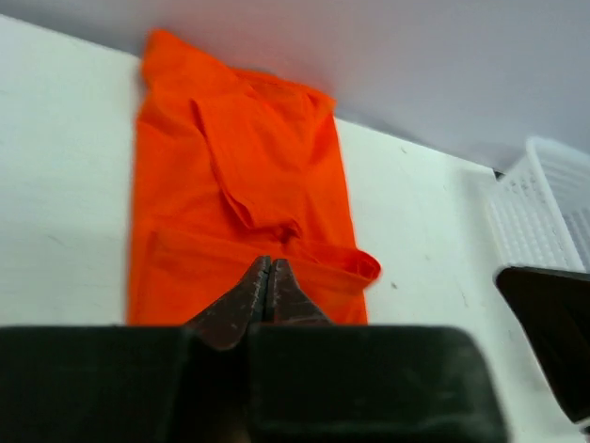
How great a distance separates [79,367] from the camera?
32mm

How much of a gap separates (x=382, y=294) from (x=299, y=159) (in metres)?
0.167

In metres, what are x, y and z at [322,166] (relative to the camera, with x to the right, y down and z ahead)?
(0.030, -0.061, 0.408)

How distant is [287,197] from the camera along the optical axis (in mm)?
353

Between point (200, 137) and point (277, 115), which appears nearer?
point (200, 137)

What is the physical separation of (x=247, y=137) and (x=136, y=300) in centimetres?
18.9

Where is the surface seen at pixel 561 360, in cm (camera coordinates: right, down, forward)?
(12.8, 6.7, 17.8)

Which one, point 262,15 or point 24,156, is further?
point 262,15

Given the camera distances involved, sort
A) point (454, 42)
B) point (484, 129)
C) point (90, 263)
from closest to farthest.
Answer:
point (90, 263) → point (454, 42) → point (484, 129)

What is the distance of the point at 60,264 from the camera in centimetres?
25.9

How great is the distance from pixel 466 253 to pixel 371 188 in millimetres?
160

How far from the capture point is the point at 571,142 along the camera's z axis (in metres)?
0.594

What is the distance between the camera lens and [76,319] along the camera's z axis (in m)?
0.250

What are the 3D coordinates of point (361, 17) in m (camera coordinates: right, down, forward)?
(0.064, -0.197, 0.358)

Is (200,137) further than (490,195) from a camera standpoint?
No

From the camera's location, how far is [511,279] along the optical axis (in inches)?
8.02

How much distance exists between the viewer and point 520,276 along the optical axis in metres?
0.199

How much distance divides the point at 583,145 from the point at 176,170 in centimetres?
64.1

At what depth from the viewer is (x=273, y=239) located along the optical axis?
1.096ft

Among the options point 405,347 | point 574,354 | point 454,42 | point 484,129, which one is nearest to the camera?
point 405,347

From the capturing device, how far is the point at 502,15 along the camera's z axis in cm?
37.1

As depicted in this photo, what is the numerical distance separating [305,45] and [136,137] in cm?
19.4
